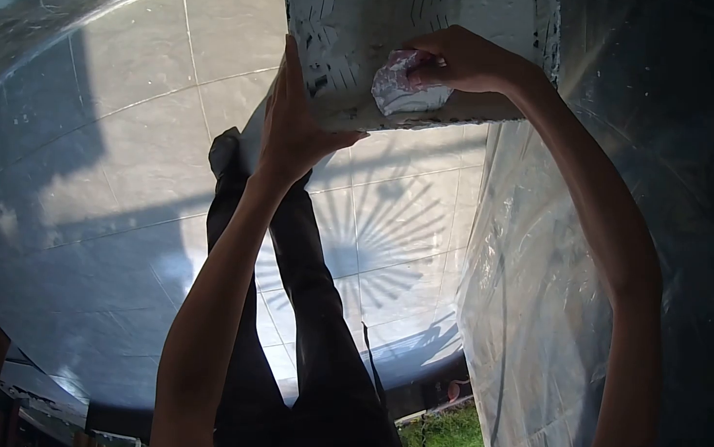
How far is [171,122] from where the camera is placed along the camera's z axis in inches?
27.01

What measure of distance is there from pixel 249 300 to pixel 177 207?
49.5 cm

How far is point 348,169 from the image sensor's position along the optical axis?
3.040 ft

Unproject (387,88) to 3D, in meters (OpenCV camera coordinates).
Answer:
(0.036, -0.150, 0.310)

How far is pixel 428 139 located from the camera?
924 mm

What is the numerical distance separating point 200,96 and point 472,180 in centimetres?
98.8

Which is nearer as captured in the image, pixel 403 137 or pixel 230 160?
pixel 230 160

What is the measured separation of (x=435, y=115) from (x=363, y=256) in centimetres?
86.4

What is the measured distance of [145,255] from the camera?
3.058ft

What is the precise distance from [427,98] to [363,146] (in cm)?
57.3

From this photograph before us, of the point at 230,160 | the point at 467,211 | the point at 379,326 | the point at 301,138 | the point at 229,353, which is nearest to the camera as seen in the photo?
the point at 229,353

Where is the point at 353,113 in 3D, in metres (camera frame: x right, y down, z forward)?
(-0.004, -0.139, 0.362)

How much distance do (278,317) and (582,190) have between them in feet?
4.14

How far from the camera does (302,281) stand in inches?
24.34

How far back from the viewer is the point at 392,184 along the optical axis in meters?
1.00

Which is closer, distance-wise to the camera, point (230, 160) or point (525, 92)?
point (525, 92)

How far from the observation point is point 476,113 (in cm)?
34.7

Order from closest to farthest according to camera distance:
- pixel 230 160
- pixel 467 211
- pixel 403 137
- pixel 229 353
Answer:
pixel 229 353 → pixel 230 160 → pixel 403 137 → pixel 467 211

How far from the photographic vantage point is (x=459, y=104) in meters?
0.35

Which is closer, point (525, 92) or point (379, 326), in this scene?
point (525, 92)

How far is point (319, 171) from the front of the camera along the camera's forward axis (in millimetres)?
904

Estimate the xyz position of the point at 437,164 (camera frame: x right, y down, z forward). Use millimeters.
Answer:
(281, -203, 1001)

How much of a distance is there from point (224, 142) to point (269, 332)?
3.068 ft
